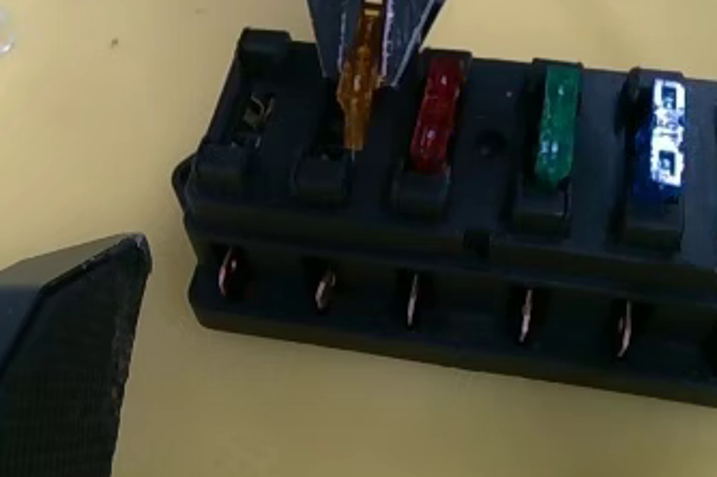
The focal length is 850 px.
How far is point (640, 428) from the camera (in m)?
0.13
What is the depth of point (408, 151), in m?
0.13
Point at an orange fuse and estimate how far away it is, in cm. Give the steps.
Location: (359, 82)
Endpoints: (354, 151), (363, 3)
Size in the image = √((363 − 354)² + (151 − 3)²) = 148 px
Actual size ≈ 2.2 cm
Distance from the camera = focal length × actual size ÷ size in the image = 850 × 2.2 ÷ 148 = 12.6 cm
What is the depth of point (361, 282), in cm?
13.6
